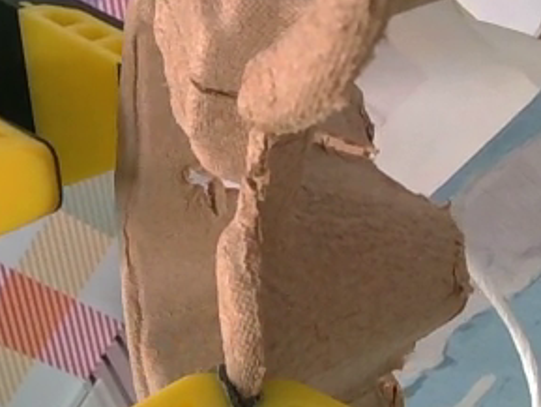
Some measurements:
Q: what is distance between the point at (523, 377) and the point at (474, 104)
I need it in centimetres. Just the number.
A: 13.7
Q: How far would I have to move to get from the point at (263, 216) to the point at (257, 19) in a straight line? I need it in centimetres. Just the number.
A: 2.5
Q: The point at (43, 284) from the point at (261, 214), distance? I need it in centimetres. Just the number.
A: 83.3
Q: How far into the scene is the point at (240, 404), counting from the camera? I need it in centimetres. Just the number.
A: 8.4
